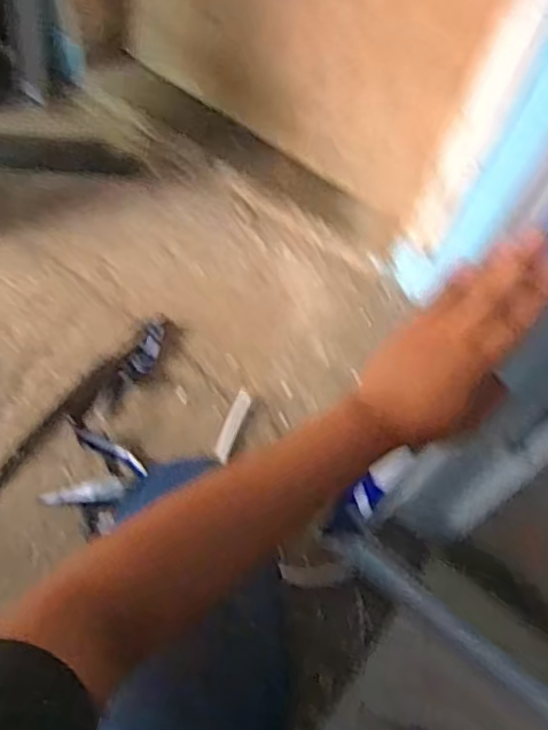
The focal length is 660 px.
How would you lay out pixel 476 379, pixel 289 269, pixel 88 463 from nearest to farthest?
pixel 476 379, pixel 88 463, pixel 289 269

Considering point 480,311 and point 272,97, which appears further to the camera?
point 272,97

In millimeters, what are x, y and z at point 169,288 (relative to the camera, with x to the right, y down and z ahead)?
(-173, -126, 1047)

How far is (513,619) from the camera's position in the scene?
0.834 m

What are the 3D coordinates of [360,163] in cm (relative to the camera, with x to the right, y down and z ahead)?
(12.6, -31.2, 103.4)

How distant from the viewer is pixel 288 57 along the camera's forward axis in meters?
1.005

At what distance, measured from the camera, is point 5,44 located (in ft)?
3.695

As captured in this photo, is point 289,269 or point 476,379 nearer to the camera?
point 476,379

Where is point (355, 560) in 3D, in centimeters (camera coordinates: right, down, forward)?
(9.4, 23.9, 83.9)

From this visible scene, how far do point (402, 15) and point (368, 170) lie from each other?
234 millimetres

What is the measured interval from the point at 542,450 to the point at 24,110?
1035mm

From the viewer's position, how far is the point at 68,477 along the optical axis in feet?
2.826

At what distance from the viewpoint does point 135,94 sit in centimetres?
119.2

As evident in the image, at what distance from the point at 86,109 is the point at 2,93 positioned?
172mm

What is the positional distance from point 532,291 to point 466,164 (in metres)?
0.370

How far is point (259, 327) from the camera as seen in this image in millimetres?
1031

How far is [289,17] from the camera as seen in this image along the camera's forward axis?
95.0cm

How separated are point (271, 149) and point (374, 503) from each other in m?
0.672

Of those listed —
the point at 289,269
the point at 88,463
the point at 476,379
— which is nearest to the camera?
the point at 476,379

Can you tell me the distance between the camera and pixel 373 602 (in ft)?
2.742

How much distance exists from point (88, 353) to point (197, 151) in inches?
17.08

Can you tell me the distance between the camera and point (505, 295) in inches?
20.63

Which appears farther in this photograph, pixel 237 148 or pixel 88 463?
pixel 237 148
